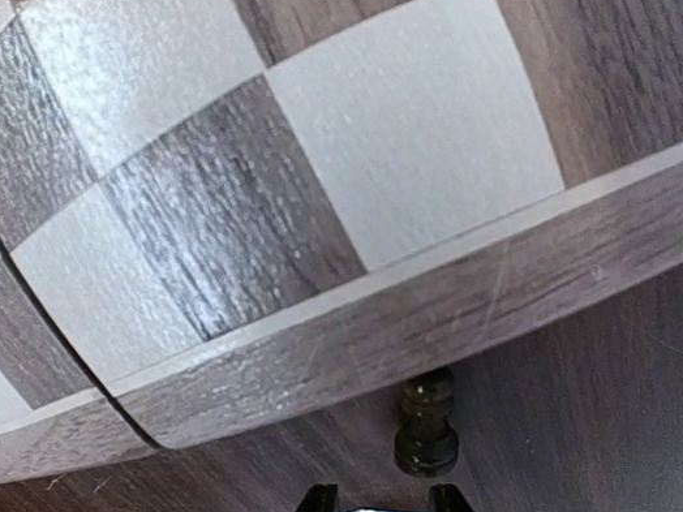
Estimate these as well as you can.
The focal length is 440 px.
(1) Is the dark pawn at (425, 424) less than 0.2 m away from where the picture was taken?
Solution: Yes
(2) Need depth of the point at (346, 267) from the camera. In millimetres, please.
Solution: 62
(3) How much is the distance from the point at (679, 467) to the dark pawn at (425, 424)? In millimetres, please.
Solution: 111
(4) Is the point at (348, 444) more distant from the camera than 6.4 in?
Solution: No
